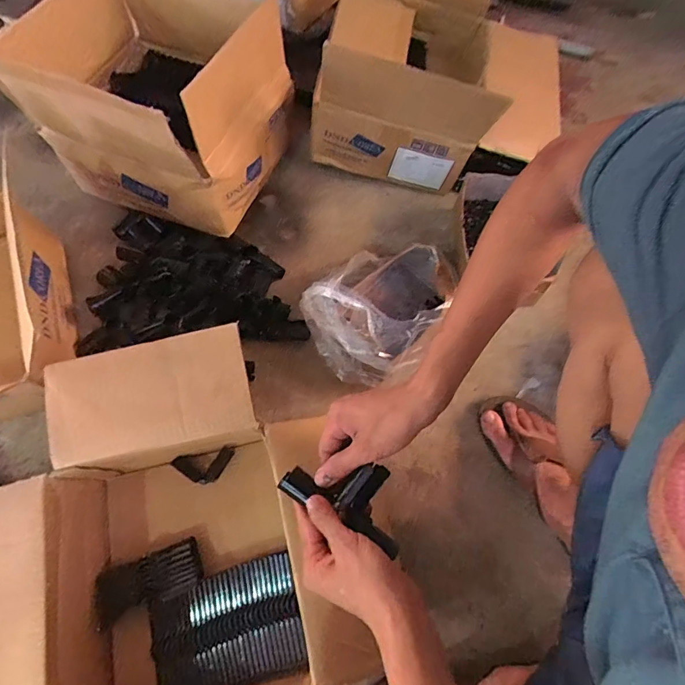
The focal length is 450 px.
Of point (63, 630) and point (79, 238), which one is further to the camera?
point (79, 238)

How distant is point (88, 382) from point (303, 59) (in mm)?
802

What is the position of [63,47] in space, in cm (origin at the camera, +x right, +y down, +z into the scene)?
(-49.3, -52.1, 79.7)

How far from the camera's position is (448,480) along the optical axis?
0.697m

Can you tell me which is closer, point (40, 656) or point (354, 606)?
point (354, 606)

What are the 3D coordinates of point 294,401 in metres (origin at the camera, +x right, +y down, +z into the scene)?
(-0.080, 0.098, 0.755)

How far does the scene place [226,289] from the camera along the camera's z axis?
2.337 ft

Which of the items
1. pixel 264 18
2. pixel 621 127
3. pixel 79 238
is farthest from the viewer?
pixel 79 238

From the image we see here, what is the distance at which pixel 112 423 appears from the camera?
568 millimetres

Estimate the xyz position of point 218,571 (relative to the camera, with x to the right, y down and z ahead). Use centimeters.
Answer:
(-17.3, 31.9, 62.9)

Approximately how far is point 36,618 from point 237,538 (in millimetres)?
241

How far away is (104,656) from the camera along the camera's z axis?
581mm

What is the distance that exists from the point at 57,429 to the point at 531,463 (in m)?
0.646

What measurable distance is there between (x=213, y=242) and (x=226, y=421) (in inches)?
13.76

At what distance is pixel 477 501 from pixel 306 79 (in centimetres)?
93.2

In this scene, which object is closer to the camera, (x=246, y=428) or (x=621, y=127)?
(x=621, y=127)

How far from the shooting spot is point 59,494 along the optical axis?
0.581 meters

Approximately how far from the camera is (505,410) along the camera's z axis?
72.2cm

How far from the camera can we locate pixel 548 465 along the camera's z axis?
64.7 centimetres

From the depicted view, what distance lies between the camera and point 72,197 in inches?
34.15

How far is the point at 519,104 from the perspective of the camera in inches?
26.59

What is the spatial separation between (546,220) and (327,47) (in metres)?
0.417

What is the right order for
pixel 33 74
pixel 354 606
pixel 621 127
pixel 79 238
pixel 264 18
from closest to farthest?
pixel 621 127
pixel 354 606
pixel 33 74
pixel 264 18
pixel 79 238
